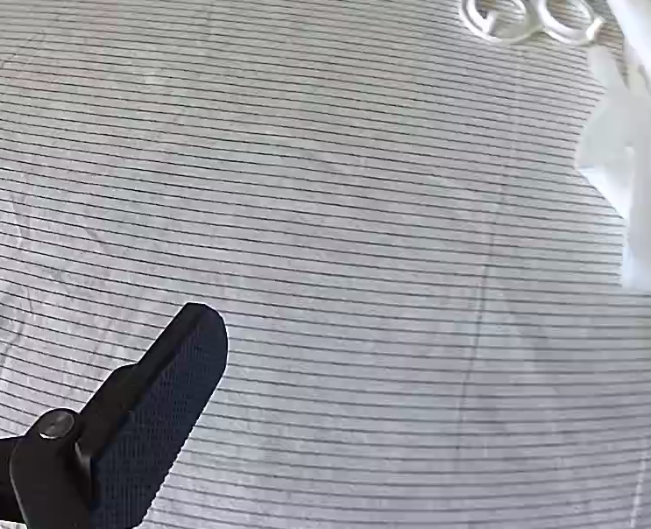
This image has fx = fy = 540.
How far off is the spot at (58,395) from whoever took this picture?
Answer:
Roughly 18.6 centimeters.
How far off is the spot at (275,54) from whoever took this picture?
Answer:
Roughly 24.3 centimeters.
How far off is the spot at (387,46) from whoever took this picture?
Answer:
Roughly 24.9 centimeters.
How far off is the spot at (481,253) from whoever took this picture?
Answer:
Roughly 21.5 centimeters.
